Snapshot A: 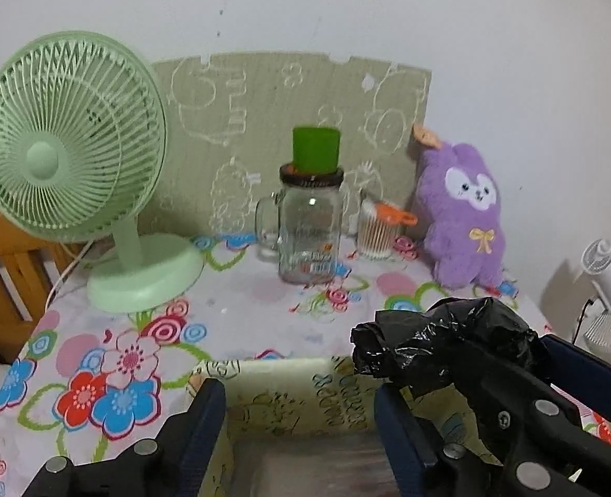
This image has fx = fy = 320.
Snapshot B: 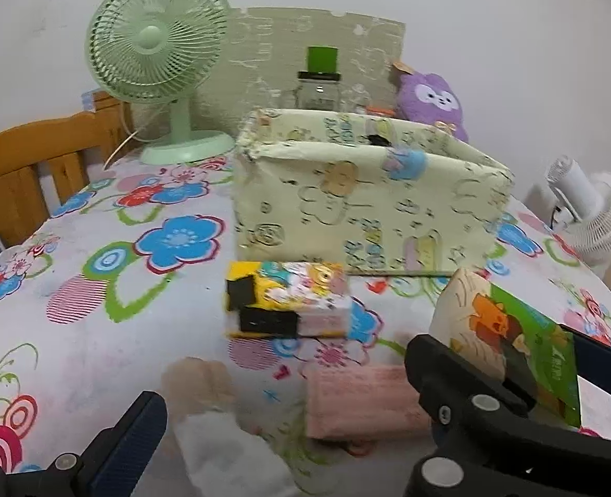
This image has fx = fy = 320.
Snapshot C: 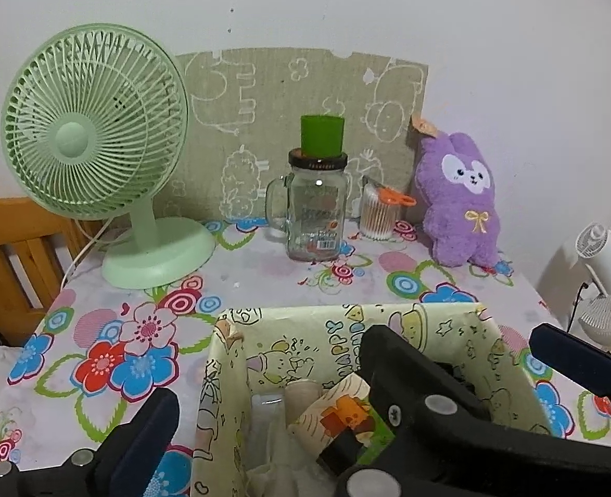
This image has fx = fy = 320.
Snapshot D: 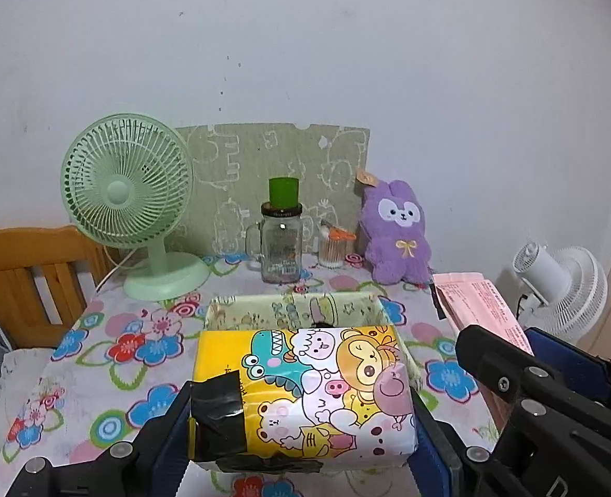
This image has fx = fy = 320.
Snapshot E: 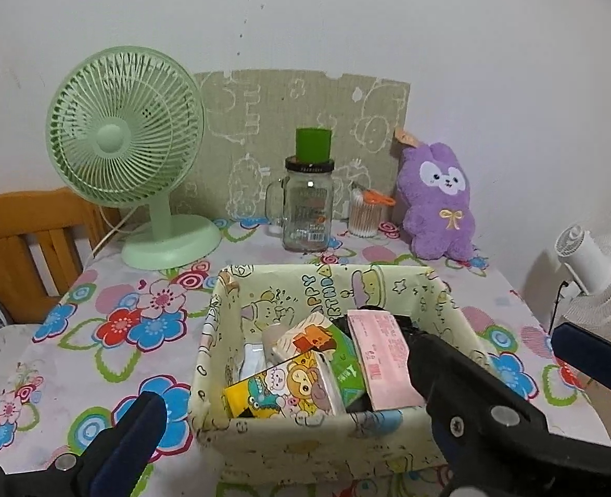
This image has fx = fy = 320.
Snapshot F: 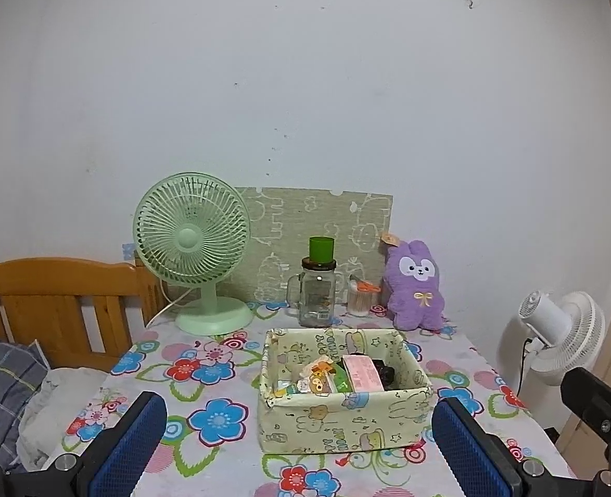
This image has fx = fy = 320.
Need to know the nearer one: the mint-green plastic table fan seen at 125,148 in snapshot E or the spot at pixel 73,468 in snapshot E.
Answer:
The spot at pixel 73,468 in snapshot E
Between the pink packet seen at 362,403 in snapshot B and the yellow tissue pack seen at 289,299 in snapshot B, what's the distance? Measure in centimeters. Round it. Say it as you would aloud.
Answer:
Seven centimetres
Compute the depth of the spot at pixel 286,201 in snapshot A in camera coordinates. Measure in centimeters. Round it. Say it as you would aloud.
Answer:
Thirty-five centimetres
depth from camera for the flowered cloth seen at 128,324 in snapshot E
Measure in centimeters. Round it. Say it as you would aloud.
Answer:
Thirty-three centimetres
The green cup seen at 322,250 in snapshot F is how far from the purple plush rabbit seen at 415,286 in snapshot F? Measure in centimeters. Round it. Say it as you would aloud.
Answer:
Twenty-three centimetres
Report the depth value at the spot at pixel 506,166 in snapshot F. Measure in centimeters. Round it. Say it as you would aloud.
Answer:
Seventy-five centimetres
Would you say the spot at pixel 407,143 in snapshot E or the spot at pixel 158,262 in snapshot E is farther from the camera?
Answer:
The spot at pixel 407,143 in snapshot E
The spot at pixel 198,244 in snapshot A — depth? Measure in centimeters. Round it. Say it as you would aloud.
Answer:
Forty-eight centimetres
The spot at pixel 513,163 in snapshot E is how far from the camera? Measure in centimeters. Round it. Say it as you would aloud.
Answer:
Fifty-eight centimetres
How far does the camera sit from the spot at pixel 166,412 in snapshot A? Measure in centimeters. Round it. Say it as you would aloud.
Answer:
Twenty-three centimetres
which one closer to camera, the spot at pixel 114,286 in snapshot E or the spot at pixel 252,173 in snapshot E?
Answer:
The spot at pixel 114,286 in snapshot E
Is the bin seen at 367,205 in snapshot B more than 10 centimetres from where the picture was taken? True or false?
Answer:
True
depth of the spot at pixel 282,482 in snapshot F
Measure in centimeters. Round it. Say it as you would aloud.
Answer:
Twenty-eight centimetres
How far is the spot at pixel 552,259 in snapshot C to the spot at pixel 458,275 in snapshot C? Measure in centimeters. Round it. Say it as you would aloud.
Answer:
Forty-seven centimetres
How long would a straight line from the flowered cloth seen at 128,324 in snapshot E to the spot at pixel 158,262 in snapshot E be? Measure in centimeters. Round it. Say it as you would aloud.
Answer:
Thirteen centimetres
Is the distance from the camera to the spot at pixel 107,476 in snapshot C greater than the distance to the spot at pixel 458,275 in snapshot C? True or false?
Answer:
False
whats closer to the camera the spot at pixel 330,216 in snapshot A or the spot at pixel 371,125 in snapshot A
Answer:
The spot at pixel 330,216 in snapshot A
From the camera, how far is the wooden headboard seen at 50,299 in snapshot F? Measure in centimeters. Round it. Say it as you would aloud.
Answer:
Seventy-three centimetres
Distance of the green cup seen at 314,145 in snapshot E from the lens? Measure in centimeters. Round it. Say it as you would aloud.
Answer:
Forty-three centimetres
